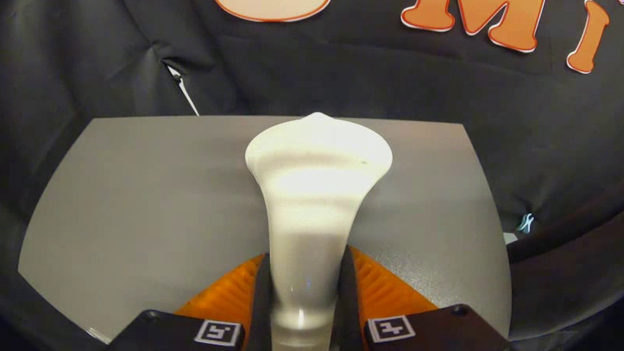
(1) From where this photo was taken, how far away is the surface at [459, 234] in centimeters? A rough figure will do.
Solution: 18 centimeters
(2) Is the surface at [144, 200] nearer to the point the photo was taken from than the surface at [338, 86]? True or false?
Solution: true
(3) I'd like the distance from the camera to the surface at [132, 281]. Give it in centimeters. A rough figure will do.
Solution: 16 centimeters
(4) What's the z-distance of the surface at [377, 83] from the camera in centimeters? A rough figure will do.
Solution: 66 centimeters
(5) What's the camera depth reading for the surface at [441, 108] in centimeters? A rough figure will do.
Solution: 68 centimeters
